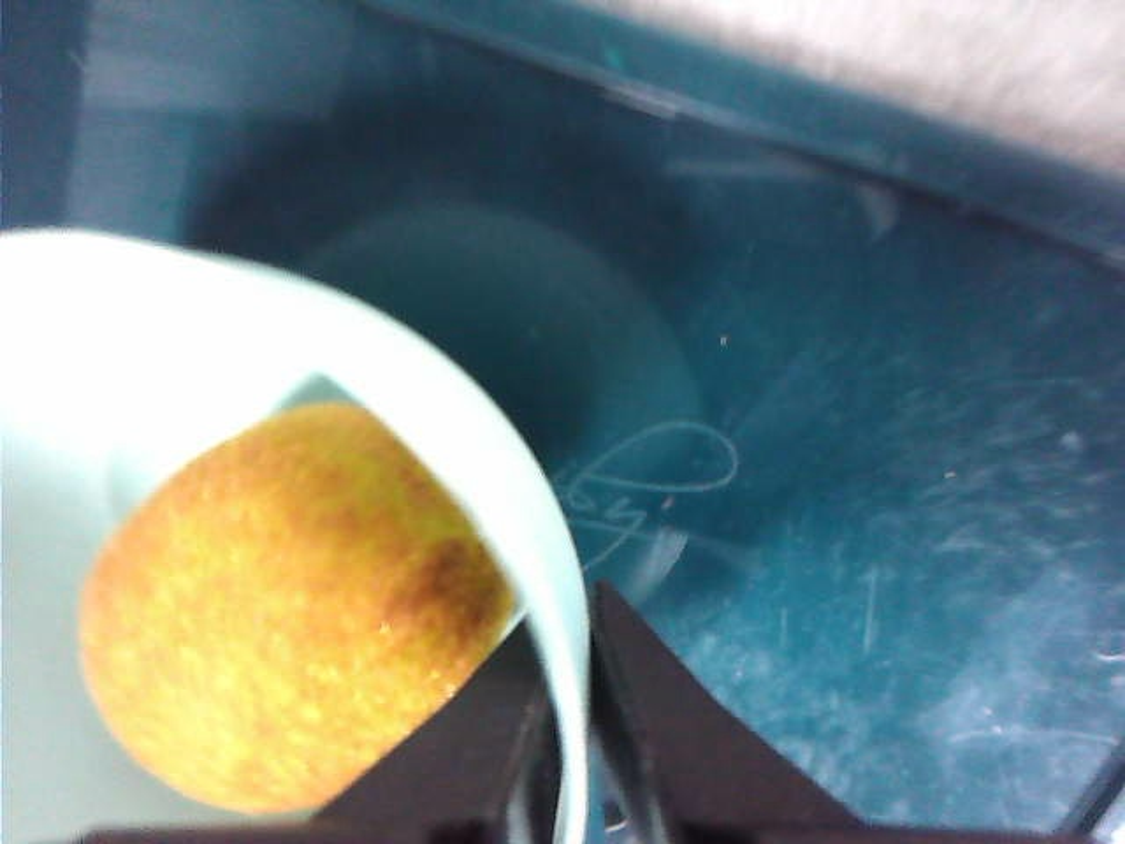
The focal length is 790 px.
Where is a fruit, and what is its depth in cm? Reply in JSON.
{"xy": [299, 596], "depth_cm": 10.3}
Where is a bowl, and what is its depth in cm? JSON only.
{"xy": [146, 350], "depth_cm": 12.5}
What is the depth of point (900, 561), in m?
0.132
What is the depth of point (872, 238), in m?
0.120
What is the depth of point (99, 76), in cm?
14.3
